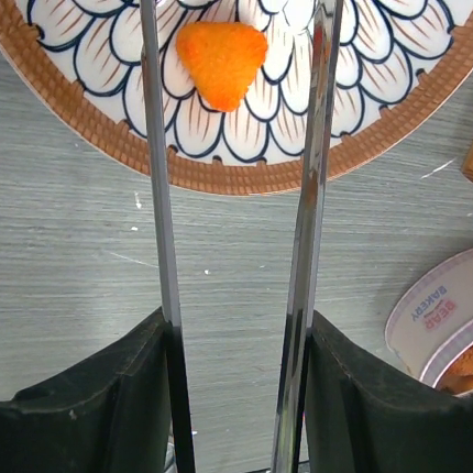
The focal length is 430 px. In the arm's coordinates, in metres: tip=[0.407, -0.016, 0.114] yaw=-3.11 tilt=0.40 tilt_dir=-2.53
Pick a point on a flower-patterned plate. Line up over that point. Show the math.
Flower-patterned plate: at (408, 52)
Where the gripper would land: (177, 184)
Offset right in the picture ~ 0.105 m
Offset up in the picture ~ 0.063 m
Picture right, in the arm's axes = (cos(yaw), sin(yaw)) = (cos(-3.11), sin(-3.11)) = (-1.000, -0.032)
Picture up, in the arm's axes = (-sin(yaw), cos(yaw)) = (0.032, -1.000)
Move = offset right * picture right + offset up * picture up = 0.105 * (-1.000, -0.032) + 0.063 * (0.032, -1.000) = (-0.103, -0.066) m
New position = tip + move = (0.407, -0.016) + (-0.103, -0.066) = (0.304, -0.082) m
Length of the move = sqrt((-0.103)**2 + (-0.066)**2) = 0.122 m
Lined up before moving (within 0.02 m)? 0.122 >= 0.02, so no
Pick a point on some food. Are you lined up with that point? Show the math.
Food: at (222, 55)
Where the gripper would land: (177, 184)
Offset right in the picture ~ 0.017 m
Offset up in the picture ~ 0.066 m
Picture right, in the arm's axes = (cos(yaw), sin(yaw)) = (cos(-3.11), sin(-3.11)) = (-1.000, -0.032)
Picture up, in the arm's axes = (-sin(yaw), cos(yaw)) = (0.032, -1.000)
Move = offset right * picture right + offset up * picture up = 0.017 * (-1.000, -0.032) + 0.066 * (0.032, -1.000) = (-0.015, -0.067) m
New position = tip + move = (0.407, -0.016) + (-0.015, -0.067) = (0.392, -0.083) m
Length of the move = sqrt((-0.015)**2 + (-0.067)**2) = 0.069 m
Lined up (within 0.02 m)? 0.069 >= 0.02, so no
